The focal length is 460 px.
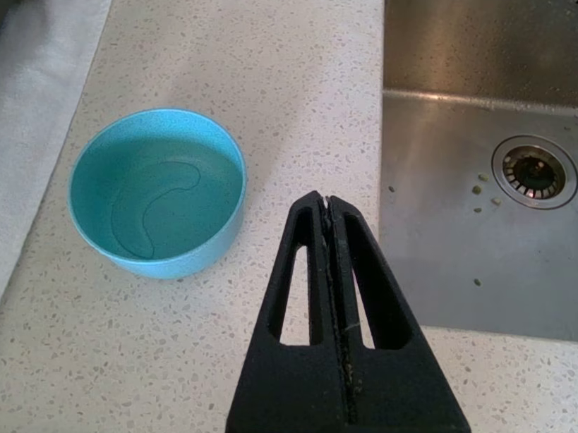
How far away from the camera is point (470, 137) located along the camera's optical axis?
2.195 ft

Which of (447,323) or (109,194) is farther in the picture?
(447,323)

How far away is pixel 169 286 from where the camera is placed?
317mm

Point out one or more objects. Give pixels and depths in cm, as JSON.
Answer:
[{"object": "blue bowl", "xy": [157, 190], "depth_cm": 33.9}]

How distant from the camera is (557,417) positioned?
28.9cm

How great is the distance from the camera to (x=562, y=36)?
22.93 inches

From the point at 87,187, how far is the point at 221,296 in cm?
11.6

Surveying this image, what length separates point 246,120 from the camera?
381 millimetres

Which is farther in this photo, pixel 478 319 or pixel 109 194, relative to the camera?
pixel 478 319

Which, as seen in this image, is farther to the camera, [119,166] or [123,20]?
[123,20]

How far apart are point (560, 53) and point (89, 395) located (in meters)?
0.666

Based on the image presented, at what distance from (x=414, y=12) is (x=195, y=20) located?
0.287 m

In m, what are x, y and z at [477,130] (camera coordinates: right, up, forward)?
(0.275, 0.125, 0.673)

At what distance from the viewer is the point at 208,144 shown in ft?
1.071

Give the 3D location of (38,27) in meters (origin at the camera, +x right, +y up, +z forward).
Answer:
(-0.225, 0.170, 0.409)

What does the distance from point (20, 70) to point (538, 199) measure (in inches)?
24.80

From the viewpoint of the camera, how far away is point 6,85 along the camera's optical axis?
37.8 centimetres

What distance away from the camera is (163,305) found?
12.21 inches
